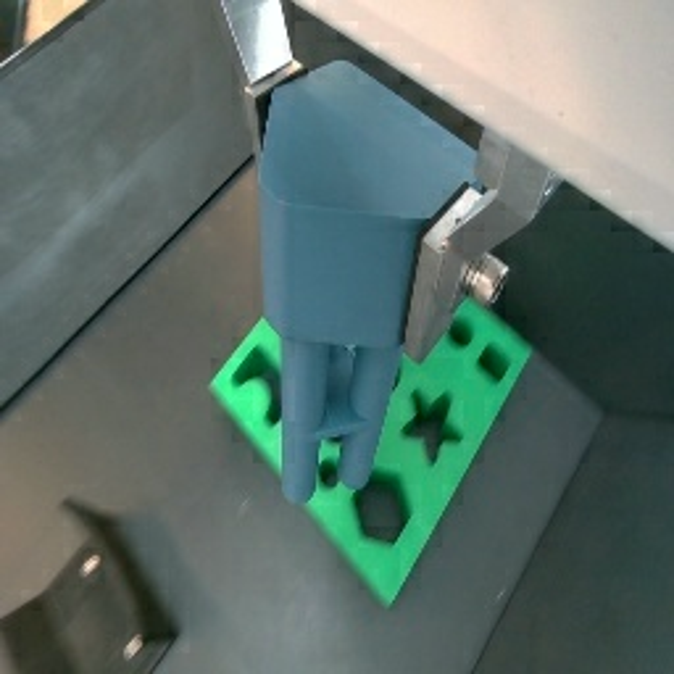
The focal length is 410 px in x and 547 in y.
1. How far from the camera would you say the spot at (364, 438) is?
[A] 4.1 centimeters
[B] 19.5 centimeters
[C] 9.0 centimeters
[B] 19.5 centimeters
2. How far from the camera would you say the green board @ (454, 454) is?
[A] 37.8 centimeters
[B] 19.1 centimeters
[A] 37.8 centimeters
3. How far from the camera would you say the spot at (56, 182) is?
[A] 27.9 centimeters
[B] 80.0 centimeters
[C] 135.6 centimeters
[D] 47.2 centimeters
[D] 47.2 centimeters
